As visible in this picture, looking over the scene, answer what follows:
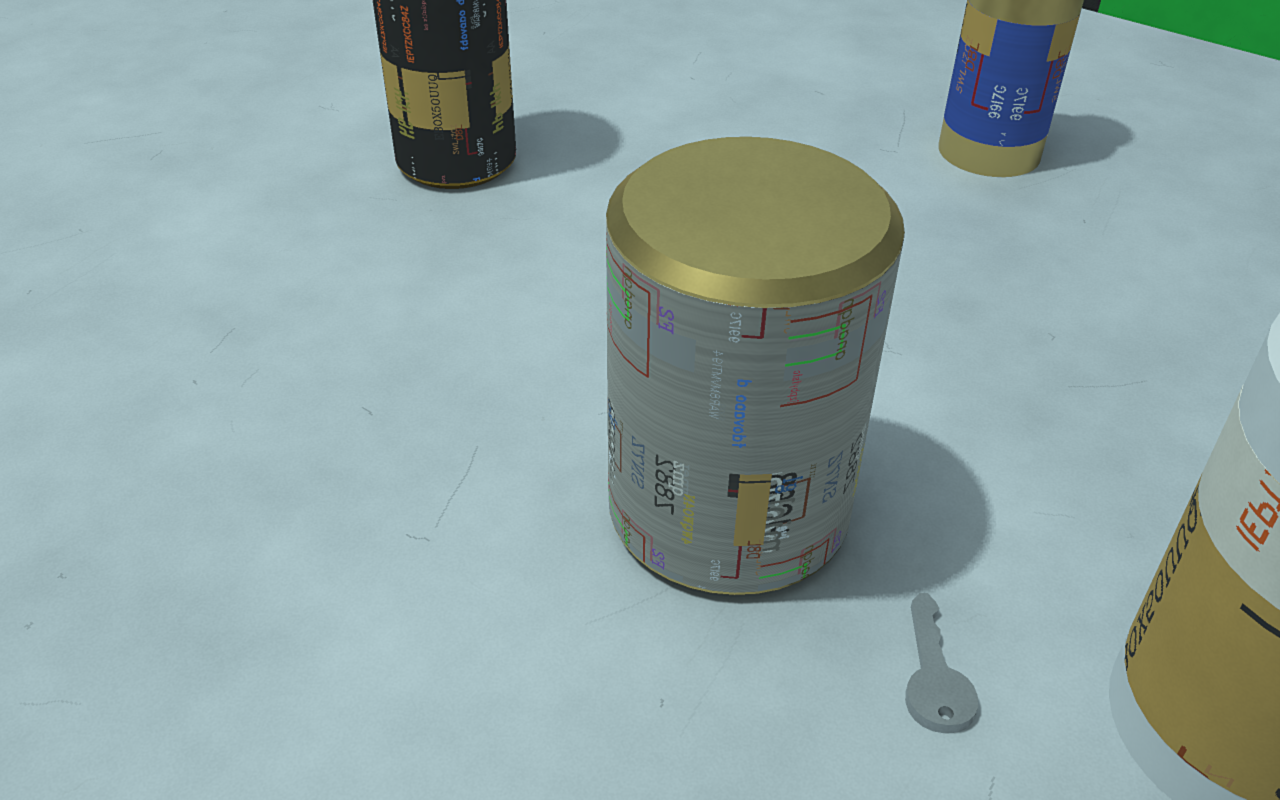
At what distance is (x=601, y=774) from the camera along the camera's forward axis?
0.955 ft

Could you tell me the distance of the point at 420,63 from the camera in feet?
1.504

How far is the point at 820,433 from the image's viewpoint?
0.966ft

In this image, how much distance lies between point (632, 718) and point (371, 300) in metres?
0.207

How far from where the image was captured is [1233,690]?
0.258 meters

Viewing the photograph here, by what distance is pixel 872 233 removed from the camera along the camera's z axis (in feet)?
0.910

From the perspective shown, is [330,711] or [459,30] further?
[459,30]

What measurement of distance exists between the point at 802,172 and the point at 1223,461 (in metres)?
0.120

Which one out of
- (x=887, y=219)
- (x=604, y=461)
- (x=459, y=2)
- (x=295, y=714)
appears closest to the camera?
(x=887, y=219)

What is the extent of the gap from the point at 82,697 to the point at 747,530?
0.181 metres

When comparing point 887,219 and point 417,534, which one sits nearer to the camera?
point 887,219

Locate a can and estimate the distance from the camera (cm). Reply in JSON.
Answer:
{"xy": [743, 356], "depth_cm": 27.3}

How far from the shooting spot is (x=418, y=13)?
445 mm

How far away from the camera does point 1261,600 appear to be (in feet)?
0.796

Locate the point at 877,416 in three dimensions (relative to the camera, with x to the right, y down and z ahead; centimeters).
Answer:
(8.0, 0.6, 39.3)

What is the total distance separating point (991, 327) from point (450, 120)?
229mm

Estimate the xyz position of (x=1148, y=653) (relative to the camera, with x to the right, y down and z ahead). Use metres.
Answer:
(0.124, 0.062, 0.284)

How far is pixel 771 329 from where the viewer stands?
0.876ft
